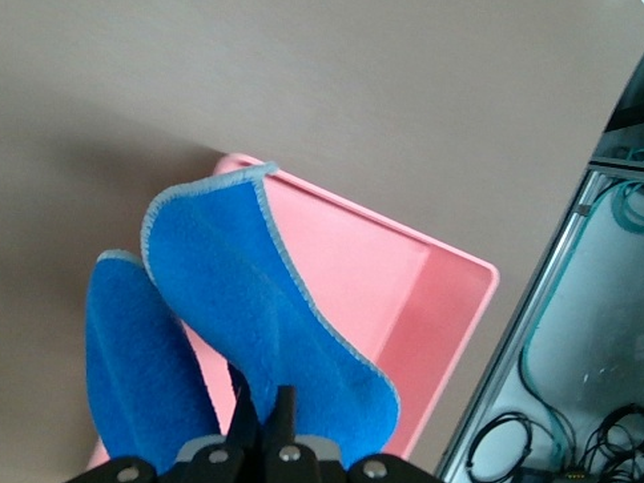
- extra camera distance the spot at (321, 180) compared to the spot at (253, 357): 313 millimeters.
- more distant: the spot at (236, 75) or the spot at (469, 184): The spot at (469, 184).
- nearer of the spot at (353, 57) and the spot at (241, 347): The spot at (241, 347).
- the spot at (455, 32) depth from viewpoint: 462 millimeters.
